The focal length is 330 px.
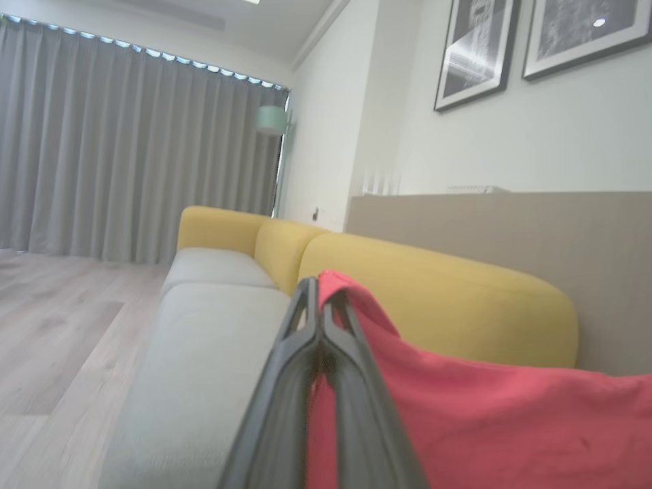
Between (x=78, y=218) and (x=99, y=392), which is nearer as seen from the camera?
(x=99, y=392)

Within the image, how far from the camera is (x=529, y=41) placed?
4.137 feet

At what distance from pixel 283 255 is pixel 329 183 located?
26.76 inches

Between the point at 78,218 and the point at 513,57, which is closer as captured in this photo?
the point at 513,57

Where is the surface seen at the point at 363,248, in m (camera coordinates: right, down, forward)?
(0.132, 0.016, 1.172)

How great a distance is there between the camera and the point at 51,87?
2944 mm

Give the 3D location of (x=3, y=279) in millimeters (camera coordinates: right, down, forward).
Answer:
(-2189, 234, 2103)

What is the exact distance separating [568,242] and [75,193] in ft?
12.44

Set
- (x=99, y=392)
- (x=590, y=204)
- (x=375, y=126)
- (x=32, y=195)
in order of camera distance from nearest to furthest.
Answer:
(x=590, y=204)
(x=99, y=392)
(x=375, y=126)
(x=32, y=195)

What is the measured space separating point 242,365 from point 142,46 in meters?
3.63

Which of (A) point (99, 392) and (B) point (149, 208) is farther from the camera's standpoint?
(B) point (149, 208)

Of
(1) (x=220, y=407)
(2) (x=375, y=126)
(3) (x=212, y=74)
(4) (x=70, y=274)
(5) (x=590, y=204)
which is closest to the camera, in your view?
(1) (x=220, y=407)

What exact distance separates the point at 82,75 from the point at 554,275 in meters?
3.98

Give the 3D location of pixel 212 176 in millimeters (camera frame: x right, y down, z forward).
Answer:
(-1217, -731, 3549)

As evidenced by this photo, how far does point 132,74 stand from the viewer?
318.3 centimetres

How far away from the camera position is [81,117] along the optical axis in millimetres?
3061

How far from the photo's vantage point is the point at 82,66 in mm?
3026

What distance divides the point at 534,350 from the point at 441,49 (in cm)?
170.9

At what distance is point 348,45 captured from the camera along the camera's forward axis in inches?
90.09

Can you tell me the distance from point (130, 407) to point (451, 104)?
68.53 inches

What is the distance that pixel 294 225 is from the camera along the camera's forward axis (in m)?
2.06

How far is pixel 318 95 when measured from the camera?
278.1 cm

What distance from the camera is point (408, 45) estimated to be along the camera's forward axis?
2016mm
